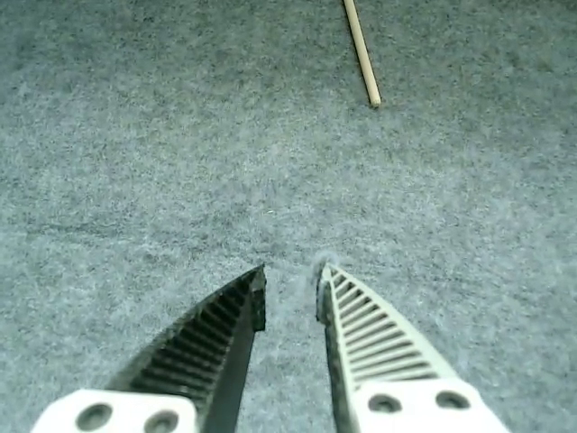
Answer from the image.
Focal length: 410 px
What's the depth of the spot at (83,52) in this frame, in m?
About 0.242 m.
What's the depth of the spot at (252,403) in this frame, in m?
About 0.178 m.
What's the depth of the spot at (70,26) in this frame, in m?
About 0.248 m.
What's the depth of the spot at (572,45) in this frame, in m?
About 0.248 m.
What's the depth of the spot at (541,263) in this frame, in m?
About 0.201 m.
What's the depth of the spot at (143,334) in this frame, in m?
About 0.188 m.
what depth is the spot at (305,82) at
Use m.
Depth: 0.236 m.
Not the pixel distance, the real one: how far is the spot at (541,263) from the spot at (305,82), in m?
Close to 0.156 m.
